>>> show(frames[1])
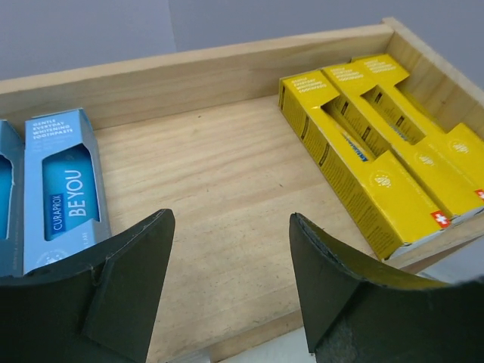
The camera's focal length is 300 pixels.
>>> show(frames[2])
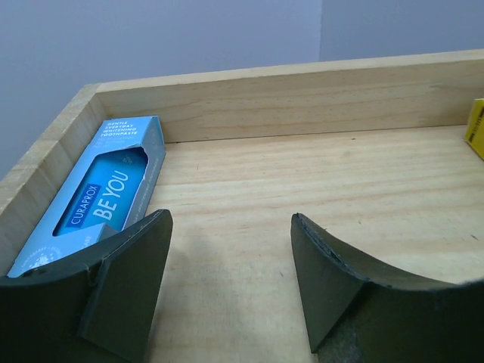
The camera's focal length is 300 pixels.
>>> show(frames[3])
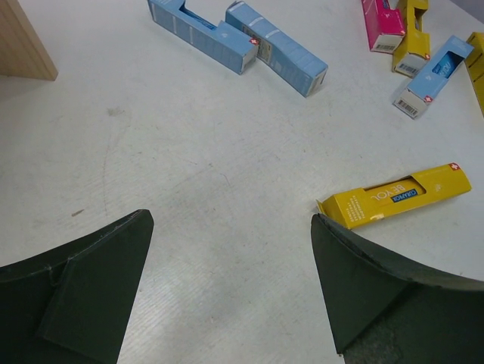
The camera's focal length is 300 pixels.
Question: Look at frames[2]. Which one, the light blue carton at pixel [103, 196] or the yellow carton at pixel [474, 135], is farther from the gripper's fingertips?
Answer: The yellow carton

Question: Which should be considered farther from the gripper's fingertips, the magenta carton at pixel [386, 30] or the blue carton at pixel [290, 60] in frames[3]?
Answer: The magenta carton

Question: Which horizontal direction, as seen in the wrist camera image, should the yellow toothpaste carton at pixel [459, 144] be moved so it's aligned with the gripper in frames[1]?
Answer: Left

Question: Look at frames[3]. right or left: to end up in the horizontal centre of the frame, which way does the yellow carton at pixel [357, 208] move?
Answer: Left

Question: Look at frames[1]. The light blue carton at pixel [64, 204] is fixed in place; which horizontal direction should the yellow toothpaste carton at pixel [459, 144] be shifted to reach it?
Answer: Left

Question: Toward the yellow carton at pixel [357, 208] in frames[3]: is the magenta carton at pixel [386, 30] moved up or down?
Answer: Down

